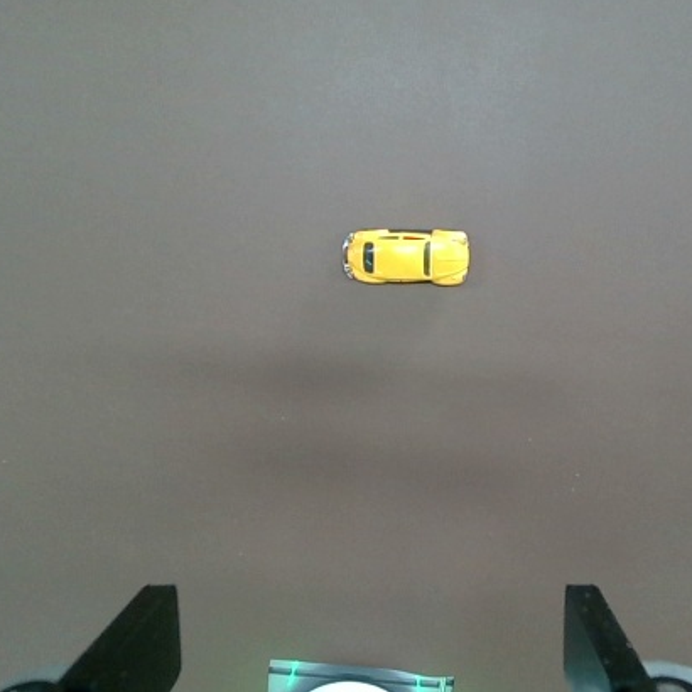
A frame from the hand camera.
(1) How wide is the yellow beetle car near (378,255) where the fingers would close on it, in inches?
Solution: 1.8 in
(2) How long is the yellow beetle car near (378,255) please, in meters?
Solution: 0.108 m
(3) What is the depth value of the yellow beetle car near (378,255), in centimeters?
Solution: 55.5 cm
